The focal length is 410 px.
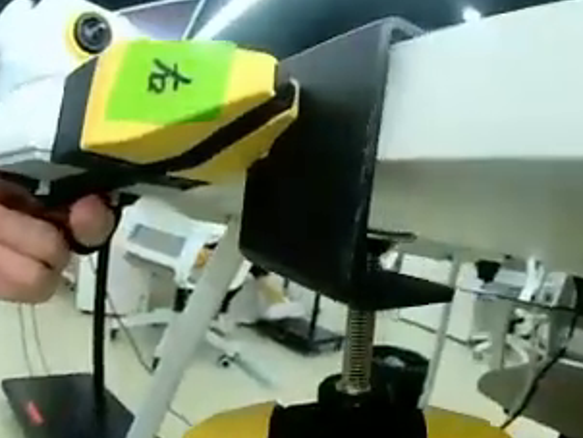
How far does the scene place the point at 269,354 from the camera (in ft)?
6.080

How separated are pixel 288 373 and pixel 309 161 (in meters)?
1.706

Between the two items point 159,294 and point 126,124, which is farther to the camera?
point 159,294

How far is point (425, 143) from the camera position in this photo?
62 millimetres

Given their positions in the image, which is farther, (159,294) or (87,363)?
(159,294)

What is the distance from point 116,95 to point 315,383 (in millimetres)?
1673

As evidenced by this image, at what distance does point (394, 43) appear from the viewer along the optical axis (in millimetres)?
70

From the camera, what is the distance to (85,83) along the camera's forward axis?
0.278 feet

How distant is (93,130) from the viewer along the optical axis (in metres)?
0.080

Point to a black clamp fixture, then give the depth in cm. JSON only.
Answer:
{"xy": [323, 161], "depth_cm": 7.9}

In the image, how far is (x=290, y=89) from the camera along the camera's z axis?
79mm

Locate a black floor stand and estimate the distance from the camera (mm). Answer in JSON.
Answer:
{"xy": [76, 413], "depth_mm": 861}

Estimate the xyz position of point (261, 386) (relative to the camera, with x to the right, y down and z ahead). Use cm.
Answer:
(-13.1, 64.8, 148.9)

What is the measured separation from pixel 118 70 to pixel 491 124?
2.90 inches

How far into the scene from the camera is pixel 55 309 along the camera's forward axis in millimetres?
1742

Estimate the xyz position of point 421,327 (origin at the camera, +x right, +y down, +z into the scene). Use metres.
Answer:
(0.886, 0.757, 2.654)

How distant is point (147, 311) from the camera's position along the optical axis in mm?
1738

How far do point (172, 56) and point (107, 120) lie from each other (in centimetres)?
1.9

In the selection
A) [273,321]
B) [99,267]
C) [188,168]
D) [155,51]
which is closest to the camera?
[155,51]
